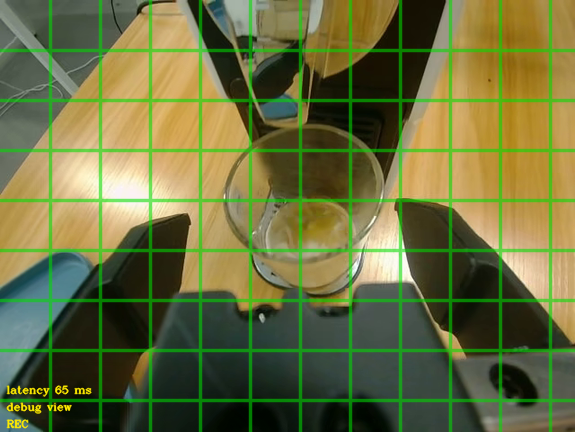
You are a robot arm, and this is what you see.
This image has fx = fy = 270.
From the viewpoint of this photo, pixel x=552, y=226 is 20.4 cm away.
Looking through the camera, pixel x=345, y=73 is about 10.8 cm away.
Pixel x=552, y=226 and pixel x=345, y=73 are 21.3 cm apart.
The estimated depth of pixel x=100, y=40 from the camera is 187.0 cm.
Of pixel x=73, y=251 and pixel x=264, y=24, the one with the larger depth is pixel x=73, y=251.
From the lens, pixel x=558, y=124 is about 23.7 cm away.
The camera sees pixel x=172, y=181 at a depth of 27.1 cm.
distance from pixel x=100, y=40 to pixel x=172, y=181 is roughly 243.1 cm
